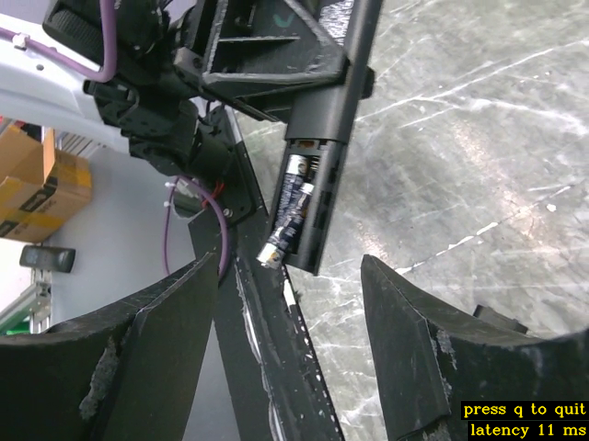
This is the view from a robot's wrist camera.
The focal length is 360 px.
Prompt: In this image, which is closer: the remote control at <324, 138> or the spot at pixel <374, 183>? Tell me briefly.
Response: The remote control at <324, 138> sits closer.

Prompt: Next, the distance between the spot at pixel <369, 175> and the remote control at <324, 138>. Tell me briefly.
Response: Best guess: 24.3 centimetres.

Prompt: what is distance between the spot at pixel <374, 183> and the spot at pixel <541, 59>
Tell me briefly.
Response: I'd say 19.1 centimetres.

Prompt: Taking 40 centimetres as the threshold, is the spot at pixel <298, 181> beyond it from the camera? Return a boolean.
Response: false

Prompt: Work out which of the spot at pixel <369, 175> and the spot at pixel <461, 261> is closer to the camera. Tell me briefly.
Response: The spot at pixel <461, 261> is in front.

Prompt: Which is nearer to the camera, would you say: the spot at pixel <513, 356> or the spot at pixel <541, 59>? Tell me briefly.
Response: The spot at pixel <513, 356> is nearer the lens.

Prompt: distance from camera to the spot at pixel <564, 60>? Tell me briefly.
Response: Depth: 32.2 centimetres.

